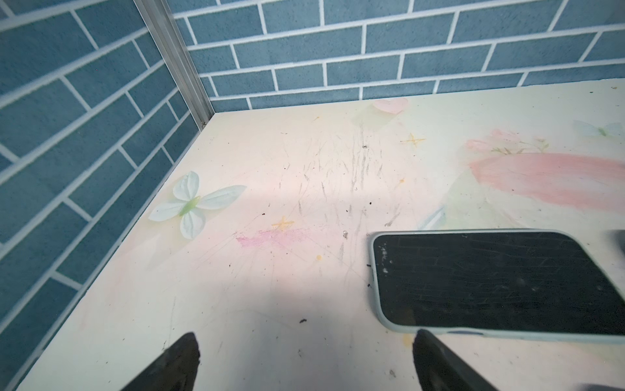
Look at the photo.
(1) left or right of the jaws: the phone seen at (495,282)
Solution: Right for the phone seen at (495,282).
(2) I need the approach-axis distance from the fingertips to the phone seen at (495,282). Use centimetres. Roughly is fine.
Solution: Approx. 6 cm.
